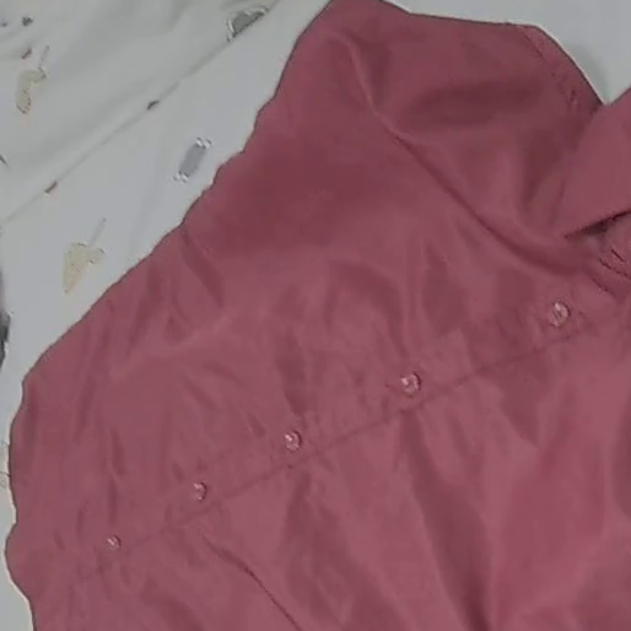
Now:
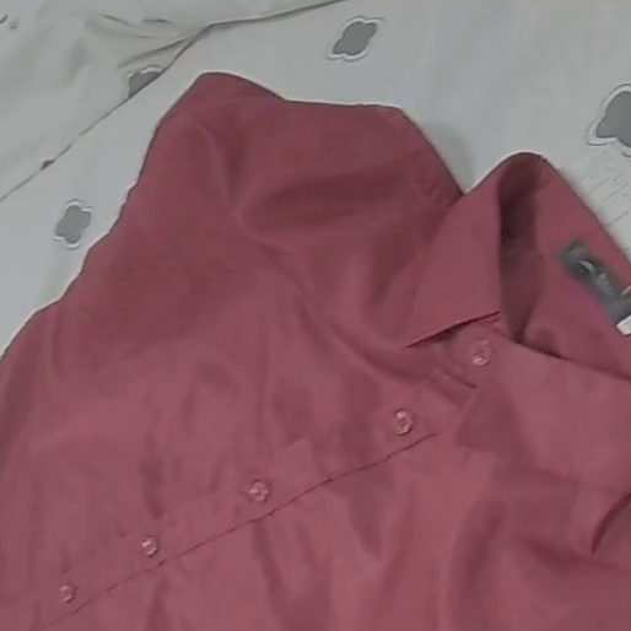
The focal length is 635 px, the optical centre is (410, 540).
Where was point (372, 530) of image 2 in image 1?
[528, 418]
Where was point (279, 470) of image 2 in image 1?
[429, 364]
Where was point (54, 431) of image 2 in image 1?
[185, 341]
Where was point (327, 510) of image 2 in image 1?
[480, 400]
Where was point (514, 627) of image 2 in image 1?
out of view
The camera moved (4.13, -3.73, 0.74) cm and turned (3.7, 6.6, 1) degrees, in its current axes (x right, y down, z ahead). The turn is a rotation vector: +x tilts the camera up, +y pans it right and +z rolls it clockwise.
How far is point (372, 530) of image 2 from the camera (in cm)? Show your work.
Same point in image 1: (528, 418)
Lens distortion: small
With the camera's turn undone = (528, 418) rotated by (-3.7, -6.6, -1) degrees = (451, 460)
Shift in x = 451 - 372 = 79 px
Pixels from centre = 451 - 410 = 41 px
Depth = (focal length × move right - pixels from centre × move ahead) / shift = (635 × 4.13 - 41 × 0.74) / 79 = (2622.55 - 30.34) / 79 = 2592.21 / 79 = 32.8 cm
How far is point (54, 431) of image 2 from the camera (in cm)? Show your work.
Same point in image 1: (185, 341)
Lens distortion: too large to triangulate
Depth ≈ 43.4 cm
